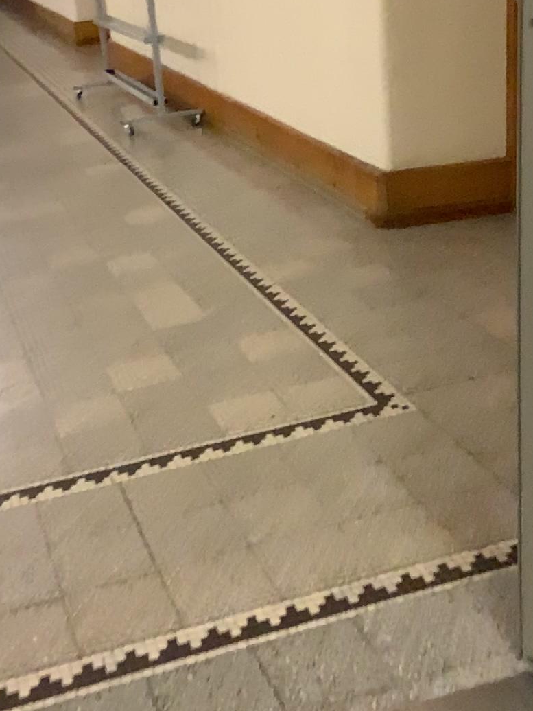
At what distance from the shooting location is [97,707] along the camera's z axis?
1.92 metres

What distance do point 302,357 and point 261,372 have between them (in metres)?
0.15

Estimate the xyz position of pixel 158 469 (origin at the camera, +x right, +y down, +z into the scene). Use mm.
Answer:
(-264, 279, 2682)

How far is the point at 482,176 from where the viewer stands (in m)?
4.28

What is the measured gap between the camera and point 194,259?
408 cm

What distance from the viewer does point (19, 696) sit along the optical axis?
1.95 meters

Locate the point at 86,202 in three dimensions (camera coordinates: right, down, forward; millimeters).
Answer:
(-807, -686, 4858)

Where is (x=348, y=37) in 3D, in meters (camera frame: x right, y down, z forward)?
(0.33, -1.26, 4.30)

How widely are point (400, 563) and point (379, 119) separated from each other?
91.1 inches

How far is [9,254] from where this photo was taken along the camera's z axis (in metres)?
4.29

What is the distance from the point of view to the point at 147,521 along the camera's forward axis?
8.08 feet

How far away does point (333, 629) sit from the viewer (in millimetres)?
2064

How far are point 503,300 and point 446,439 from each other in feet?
3.03

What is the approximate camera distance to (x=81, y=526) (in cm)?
247

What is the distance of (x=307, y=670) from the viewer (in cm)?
197
